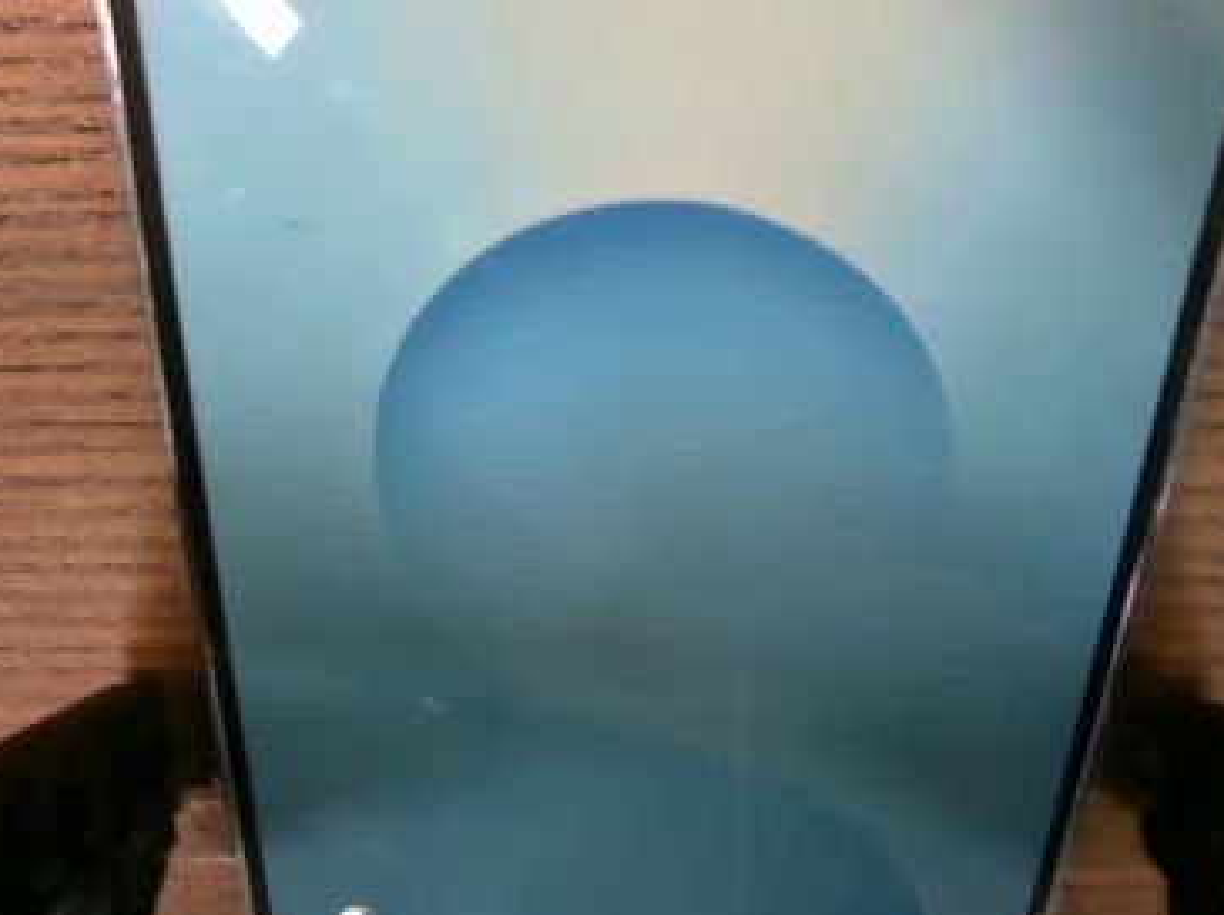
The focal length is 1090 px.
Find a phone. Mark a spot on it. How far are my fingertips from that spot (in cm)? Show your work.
Where the fingertips would meet: at (665, 750), depth ≈ 9.5 cm
Phone: at (692, 88), depth ≈ 6.9 cm
Forward = object depth − fingertip depth = 6.9 − 9.5 = -2.6 cm
Right of the fingertips ≈ 0.2 cm
Down from the fingertips ≈ -5.1 cm
Straight-line distance = √(forward² + right² + down²) = √((-2.6)² + 0.2² + (-5.1)²) = 5.7 cm
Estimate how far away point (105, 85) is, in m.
0.077
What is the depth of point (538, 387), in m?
0.075
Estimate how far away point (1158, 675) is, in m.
0.095
